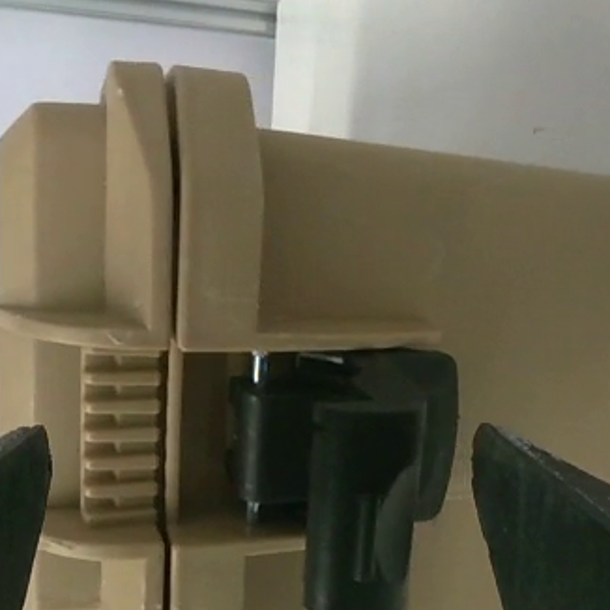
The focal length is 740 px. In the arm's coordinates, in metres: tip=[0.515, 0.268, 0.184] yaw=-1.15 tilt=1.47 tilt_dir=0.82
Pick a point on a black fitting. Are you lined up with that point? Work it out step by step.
Black fitting: pixel (360, 478)
Spot straight below the gripper: (325, 437)
Error right in the image: about 0.002 m
Error up in the image: about -0.008 m
Image right, in the arm's axes = (cos(yaw), sin(yaw)) = (cos(-1.15), sin(-1.15)) = (0.408, -0.913)
Image up, in the arm's axes = (-sin(yaw), cos(yaw)) = (0.913, 0.408)
Move = error right * image right + error up * image up = 0.002 * (0.408, -0.913) + (-0.008) * (0.913, 0.408) = (-0.006, -0.005) m
Goal = tip + move = (0.515, 0.268) + (-0.006, -0.005) = (0.509, 0.263) m
Length of the move = sqrt((-0.006)^2 + (-0.005)^2) = 0.008 m
Lined up (within 0.02 m)? 0.008 < 0.02, so yes
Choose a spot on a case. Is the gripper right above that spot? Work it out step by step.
Case: pixel (537, 365)
Spot straight below the gripper: (325, 437)
Error right in the image: about -0.053 m (as if seen from straight overhead; perspective puts the point's pixel right of the landing spot)
Error up in the image: about 0.034 m
Image right, in the arm's axes = (cos(yaw), sin(yaw)) = (cos(-1.15), sin(-1.15)) = (0.408, -0.913)
Image up, in the arm's axes = (-sin(yaw), cos(yaw)) = (0.913, 0.408)
Move = error right * image right + error up * image up = -0.053 * (0.408, -0.913) + 0.034 * (0.913, 0.408) = (0.009, 0.062) m
Goal = tip + move = (0.515, 0.268) + (0.009, 0.062) = (0.524, 0.330) m
Length of the move = sqrt(0.009^2 + 0.062^2) = 0.063 m
Lined up (within 0.02 m)? 0.063 >= 0.02, so no
